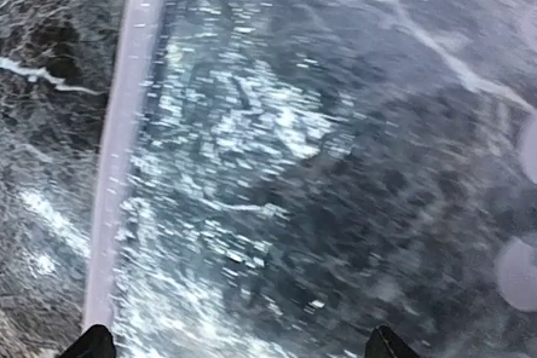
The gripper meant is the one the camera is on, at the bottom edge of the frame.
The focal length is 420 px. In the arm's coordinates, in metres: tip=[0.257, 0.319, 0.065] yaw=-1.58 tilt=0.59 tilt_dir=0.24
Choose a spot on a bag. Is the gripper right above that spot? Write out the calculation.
Bag: pixel (347, 163)
Going straight down, the gripper lands at: (264, 298)
Gap right in the image ~ 0.031 m
Gap up in the image ~ 0.049 m
Image right, in the arm's axes = (cos(yaw), sin(yaw)) = (cos(-1.58), sin(-1.58)) = (-0.009, -1.000)
Image up, in the arm's axes = (-sin(yaw), cos(yaw)) = (1.000, -0.009)
Move = gap right * image right + gap up * image up = 0.031 * (-0.009, -1.000) + 0.049 * (1.000, -0.009) = (0.049, -0.031) m
New position = tip + move = (0.257, 0.319) + (0.049, -0.031) = (0.306, 0.288) m
Length of the move = sqrt(0.049**2 + (-0.031)**2) = 0.058 m
Lined up (within 0.02 m)? 0.058 >= 0.02, so no
